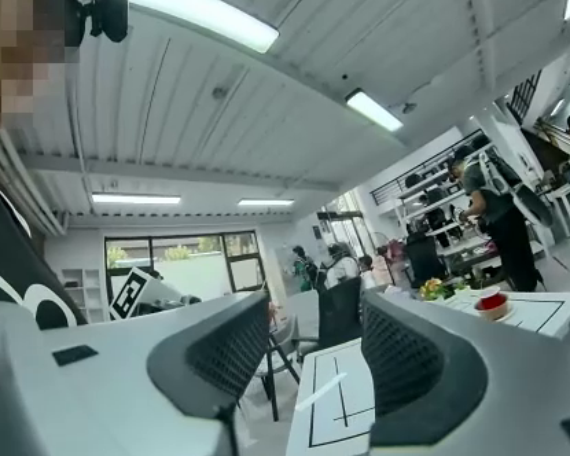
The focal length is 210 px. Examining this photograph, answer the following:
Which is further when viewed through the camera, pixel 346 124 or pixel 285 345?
pixel 346 124

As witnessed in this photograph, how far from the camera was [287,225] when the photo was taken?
5.459m

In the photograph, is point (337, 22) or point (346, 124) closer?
point (337, 22)

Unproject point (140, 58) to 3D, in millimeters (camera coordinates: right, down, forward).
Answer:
(-1189, -1260, 1144)

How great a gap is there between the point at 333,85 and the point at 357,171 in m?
2.621

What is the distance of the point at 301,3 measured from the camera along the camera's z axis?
3.324 ft

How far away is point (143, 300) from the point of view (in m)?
0.207

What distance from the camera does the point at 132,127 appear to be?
178.2cm

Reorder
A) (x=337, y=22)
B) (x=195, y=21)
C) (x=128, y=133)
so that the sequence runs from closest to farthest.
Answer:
(x=195, y=21)
(x=337, y=22)
(x=128, y=133)

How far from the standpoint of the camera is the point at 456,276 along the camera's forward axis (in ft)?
8.166

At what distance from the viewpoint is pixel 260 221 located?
5.219 metres

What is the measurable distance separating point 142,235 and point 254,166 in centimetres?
271.2

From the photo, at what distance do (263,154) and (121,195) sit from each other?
2014 millimetres

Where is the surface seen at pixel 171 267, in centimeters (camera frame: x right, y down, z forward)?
(-226.2, 82.0, 397.2)

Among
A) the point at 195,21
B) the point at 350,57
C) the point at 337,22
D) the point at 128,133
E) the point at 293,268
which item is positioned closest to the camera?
the point at 195,21

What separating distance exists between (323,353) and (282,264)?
415.1cm

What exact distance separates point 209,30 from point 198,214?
12.579ft

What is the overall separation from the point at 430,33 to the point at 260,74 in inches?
74.87

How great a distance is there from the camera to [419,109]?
2523mm

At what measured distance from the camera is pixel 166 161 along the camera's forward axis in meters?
2.492

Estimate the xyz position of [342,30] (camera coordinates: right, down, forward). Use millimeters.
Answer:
(473, -1713, 1280)

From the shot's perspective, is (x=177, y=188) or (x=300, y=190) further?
(x=300, y=190)

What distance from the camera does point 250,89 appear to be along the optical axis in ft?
5.808
